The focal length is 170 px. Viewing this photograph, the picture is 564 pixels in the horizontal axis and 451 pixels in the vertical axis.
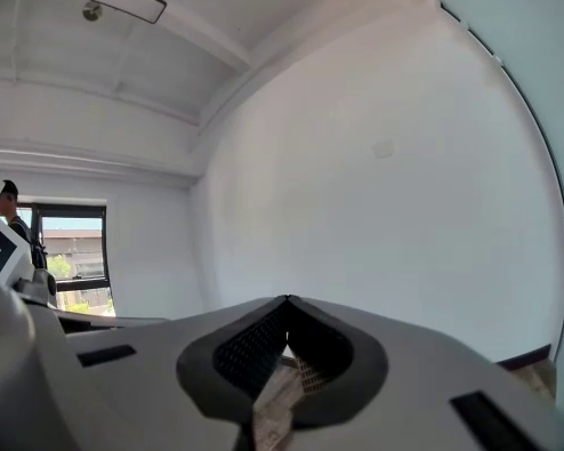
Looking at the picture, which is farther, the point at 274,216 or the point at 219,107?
the point at 219,107

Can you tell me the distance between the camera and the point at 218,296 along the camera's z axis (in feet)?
5.89

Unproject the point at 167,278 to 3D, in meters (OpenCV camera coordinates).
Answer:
(-1.333, 0.629, 1.793)

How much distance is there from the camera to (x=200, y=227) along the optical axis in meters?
1.93

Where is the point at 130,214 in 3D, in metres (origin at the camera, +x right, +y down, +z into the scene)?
(-1.684, -0.093, 1.579)

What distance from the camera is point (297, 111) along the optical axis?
108.8 cm

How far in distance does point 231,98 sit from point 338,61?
1.34 metres

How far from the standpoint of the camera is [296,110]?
109.4 cm

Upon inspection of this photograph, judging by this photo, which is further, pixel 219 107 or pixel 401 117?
pixel 219 107

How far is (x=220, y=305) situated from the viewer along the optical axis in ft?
5.85

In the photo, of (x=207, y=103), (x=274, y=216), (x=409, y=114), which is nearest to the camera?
(x=409, y=114)

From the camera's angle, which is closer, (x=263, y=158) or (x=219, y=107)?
(x=263, y=158)

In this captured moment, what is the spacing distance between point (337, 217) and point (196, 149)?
195.8 cm

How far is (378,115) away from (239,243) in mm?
1420

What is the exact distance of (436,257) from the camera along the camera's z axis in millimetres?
679

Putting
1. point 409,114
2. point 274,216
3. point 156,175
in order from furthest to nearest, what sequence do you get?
point 156,175 > point 274,216 > point 409,114

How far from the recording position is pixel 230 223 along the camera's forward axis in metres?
1.58

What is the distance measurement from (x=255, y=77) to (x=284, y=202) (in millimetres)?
1490

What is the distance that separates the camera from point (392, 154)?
2.526ft

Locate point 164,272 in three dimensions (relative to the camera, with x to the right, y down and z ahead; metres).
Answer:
(-1.356, 0.562, 1.787)

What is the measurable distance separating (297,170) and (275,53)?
4.735 feet

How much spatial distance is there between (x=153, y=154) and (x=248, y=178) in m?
1.36

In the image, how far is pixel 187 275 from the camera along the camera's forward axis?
6.525ft
